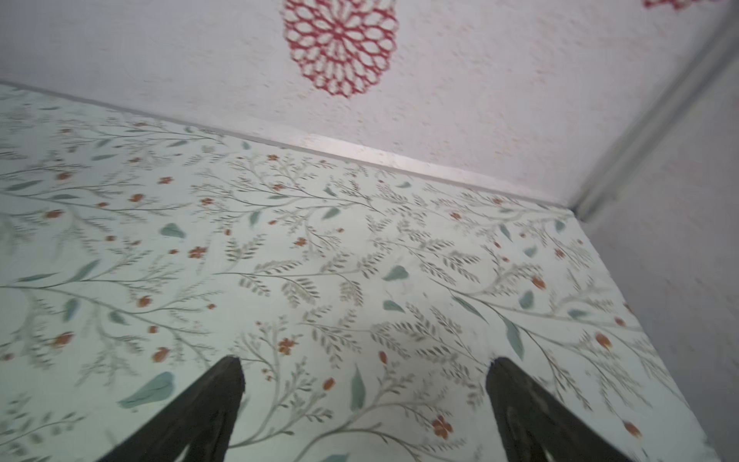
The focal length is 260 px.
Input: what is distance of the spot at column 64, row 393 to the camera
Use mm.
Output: 183
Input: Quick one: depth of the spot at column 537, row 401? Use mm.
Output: 71
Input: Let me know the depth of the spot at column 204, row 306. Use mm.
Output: 238
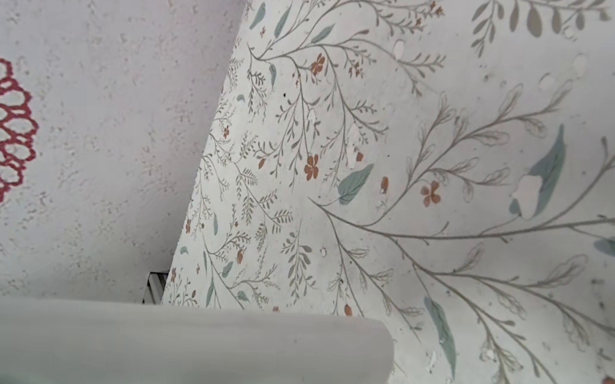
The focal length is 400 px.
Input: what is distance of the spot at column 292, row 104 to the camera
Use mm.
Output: 329
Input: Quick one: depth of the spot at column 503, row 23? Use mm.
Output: 183
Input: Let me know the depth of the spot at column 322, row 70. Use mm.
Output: 301
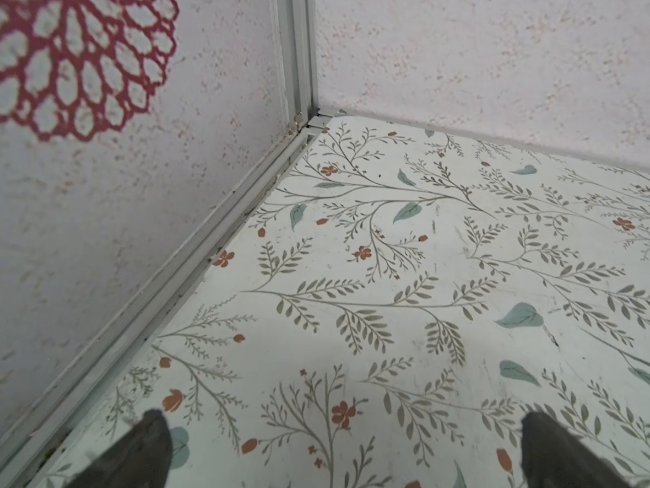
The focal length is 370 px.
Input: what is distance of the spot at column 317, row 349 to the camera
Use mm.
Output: 237
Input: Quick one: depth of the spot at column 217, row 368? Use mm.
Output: 234
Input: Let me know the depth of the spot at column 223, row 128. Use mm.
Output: 388
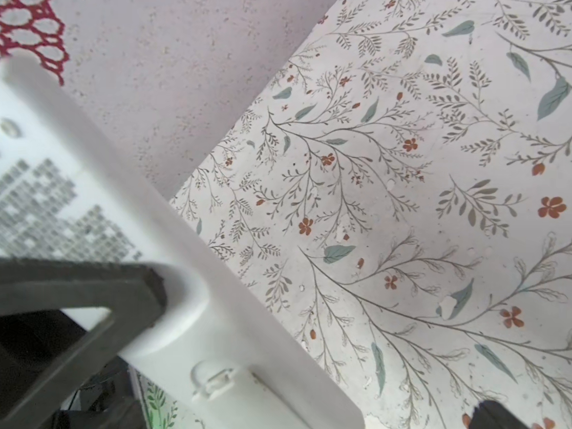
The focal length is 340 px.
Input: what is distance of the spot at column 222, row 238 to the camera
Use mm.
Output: 419
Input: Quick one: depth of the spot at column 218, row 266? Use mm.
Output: 123
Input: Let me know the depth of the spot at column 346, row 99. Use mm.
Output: 400
